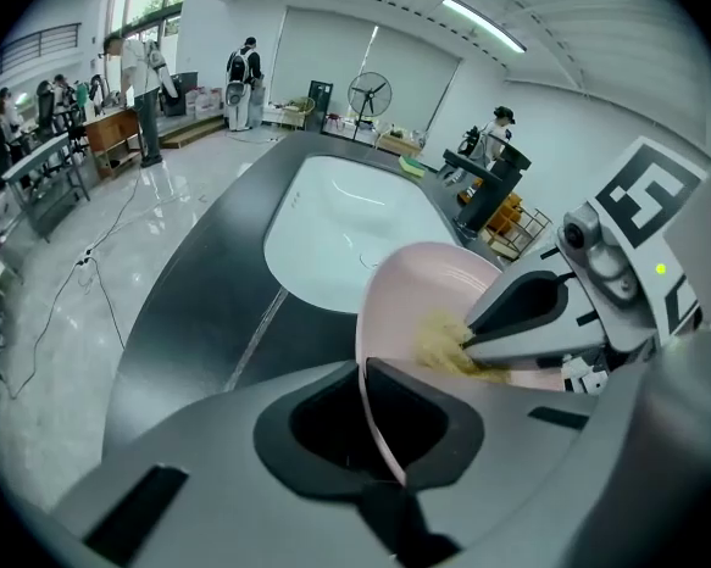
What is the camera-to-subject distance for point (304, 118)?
250.2cm

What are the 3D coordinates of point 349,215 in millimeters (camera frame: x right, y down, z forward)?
(-16, -175, 446)

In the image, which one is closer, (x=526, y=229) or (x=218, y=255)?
(x=218, y=255)

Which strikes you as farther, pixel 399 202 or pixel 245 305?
pixel 399 202

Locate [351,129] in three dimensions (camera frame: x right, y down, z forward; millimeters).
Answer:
(-83, -3130, 3024)

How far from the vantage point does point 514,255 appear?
2.133 metres

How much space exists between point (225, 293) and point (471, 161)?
366 millimetres

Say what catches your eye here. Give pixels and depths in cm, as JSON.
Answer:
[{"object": "pink plate", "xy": [434, 293], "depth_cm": 18.9}]

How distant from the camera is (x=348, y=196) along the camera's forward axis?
1.442ft

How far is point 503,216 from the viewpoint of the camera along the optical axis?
6.496 feet

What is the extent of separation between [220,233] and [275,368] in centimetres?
14.7

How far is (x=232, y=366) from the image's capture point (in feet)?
0.345

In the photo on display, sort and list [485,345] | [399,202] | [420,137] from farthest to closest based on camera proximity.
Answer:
[420,137] > [399,202] > [485,345]

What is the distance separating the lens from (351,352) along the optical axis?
0.443 ft

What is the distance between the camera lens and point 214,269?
13.9 cm

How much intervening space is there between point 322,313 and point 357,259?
280 mm

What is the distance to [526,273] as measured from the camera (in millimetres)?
110

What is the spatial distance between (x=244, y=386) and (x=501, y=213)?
2.999 meters
